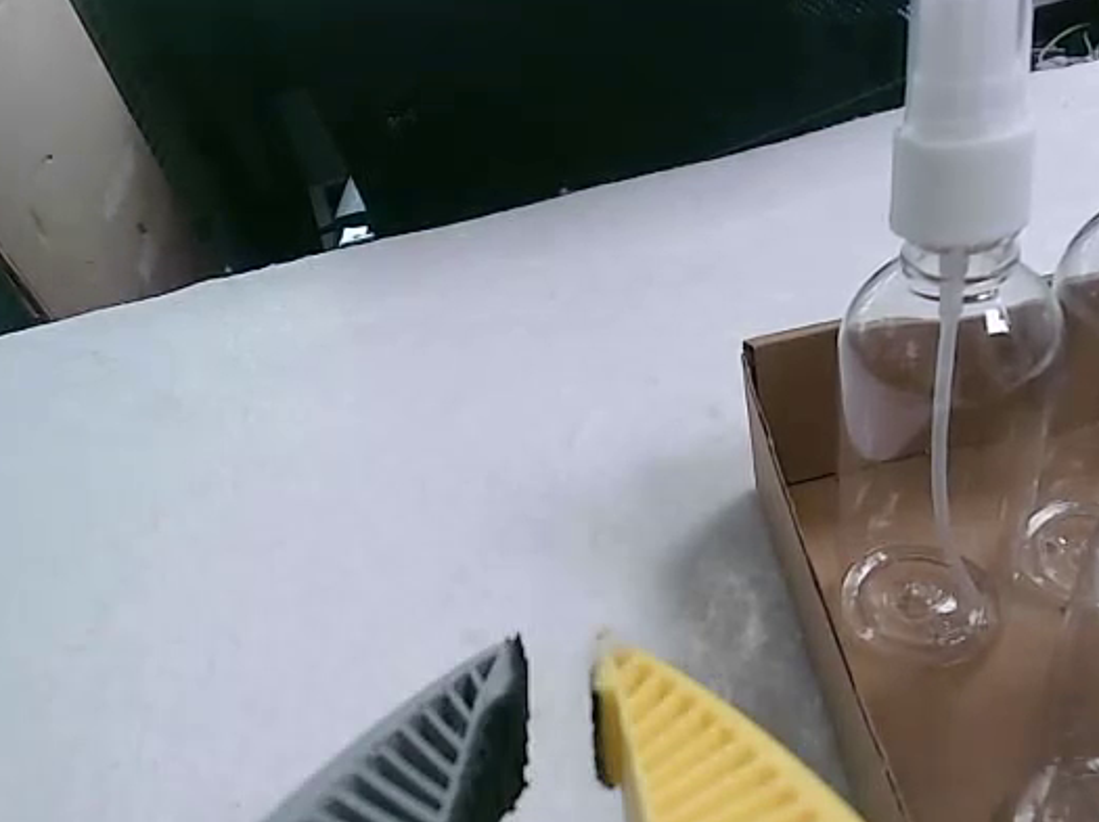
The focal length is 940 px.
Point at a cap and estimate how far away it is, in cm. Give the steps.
Location: (961, 176)
Endpoints: (906, 114), (1031, 120)
Apparent size = √((1031 - 906)² + (120 - 114)²) = 125 px
Real size ≈ 2.7 cm
Depth = focal length · real size / apparent size = 940 · 2.7 / 125 = 20.3 cm
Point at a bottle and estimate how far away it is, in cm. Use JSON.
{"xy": [953, 333], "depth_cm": 21.4}
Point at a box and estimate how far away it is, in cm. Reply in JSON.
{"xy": [926, 731], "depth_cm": 27.6}
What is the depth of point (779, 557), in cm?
31.9
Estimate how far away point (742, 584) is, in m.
0.325
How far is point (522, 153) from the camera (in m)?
0.738
